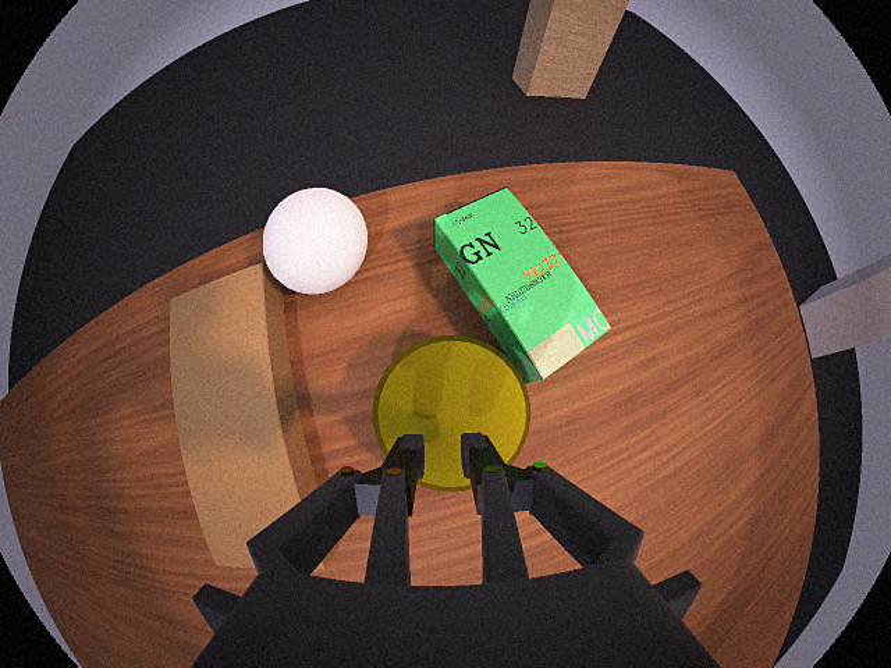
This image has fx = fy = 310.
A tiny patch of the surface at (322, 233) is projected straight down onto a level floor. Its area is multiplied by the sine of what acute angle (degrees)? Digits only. 54
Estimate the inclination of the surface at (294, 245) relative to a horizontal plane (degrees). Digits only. 34
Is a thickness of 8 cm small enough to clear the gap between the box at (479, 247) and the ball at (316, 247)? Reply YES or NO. NO
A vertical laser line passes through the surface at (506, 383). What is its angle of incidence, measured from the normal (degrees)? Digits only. 0
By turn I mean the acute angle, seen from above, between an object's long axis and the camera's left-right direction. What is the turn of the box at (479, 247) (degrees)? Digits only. 58
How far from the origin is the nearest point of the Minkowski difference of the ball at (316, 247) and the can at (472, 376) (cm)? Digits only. 6
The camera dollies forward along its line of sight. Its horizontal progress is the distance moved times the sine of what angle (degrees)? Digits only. 13
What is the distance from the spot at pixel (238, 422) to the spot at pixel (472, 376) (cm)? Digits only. 14
